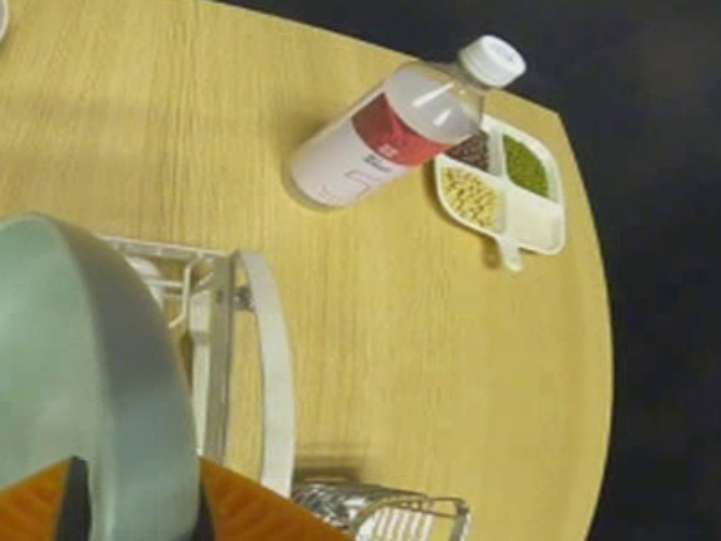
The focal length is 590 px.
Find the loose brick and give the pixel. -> This photo doesn't show any loose brick.
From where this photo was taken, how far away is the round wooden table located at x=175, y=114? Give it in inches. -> 15.7 inches
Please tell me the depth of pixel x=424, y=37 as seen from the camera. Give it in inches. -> 23.3 inches
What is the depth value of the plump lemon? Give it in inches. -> I can't answer that: there isn't a plump lemon in the photo.
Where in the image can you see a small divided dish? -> x=507, y=189
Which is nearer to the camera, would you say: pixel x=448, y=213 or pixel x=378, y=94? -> pixel x=378, y=94
